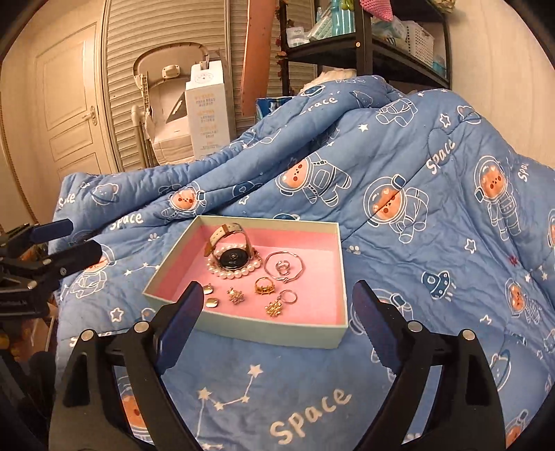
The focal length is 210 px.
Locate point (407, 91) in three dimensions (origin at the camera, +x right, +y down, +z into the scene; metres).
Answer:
(0.806, -0.817, 0.949)

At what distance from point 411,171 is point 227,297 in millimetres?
298

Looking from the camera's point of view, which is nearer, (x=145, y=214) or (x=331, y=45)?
(x=145, y=214)

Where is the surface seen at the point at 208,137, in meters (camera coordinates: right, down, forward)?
(-0.195, -0.247, 0.556)

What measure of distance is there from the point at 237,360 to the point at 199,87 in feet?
1.996

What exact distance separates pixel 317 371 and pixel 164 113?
57.37 inches

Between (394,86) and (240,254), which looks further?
(394,86)

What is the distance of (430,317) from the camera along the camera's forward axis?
0.185 m

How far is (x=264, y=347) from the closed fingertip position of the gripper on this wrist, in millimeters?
101

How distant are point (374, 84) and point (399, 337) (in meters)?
0.544

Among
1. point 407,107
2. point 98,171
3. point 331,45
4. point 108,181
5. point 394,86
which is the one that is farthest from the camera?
point 98,171

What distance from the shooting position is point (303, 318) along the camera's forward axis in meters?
0.211

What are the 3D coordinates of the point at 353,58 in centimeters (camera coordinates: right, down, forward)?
(29.3, -63.2, 59.8)

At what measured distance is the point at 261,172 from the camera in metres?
0.351

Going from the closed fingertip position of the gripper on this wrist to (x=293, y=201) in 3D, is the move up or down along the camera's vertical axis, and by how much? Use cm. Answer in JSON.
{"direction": "up", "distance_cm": 7.2}

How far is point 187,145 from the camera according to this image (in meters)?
1.085

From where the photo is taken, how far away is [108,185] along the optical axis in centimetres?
29.0

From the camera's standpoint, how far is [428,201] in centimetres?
25.4

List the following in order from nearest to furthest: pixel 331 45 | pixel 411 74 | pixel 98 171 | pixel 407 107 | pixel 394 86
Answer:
pixel 407 107 → pixel 331 45 → pixel 411 74 → pixel 394 86 → pixel 98 171

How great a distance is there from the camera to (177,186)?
363 millimetres

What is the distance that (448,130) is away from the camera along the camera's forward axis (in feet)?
0.730

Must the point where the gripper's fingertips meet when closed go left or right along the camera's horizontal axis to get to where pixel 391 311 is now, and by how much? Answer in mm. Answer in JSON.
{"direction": "right", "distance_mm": 48}

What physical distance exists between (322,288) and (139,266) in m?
0.257

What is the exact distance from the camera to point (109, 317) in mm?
187

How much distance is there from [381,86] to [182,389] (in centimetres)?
66.9

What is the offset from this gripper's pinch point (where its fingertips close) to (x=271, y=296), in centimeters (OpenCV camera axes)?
(-0.8, 4.8, 10.9)
